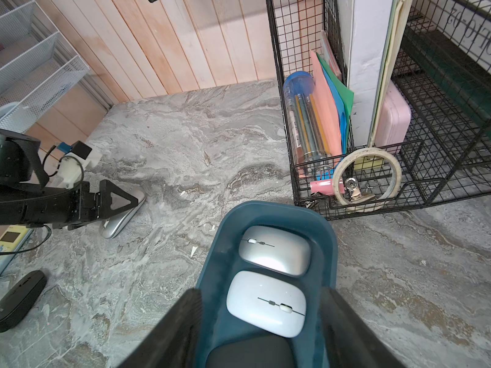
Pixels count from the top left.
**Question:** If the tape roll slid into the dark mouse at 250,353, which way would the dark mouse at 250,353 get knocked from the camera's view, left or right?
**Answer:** left

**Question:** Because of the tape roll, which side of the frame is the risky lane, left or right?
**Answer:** right

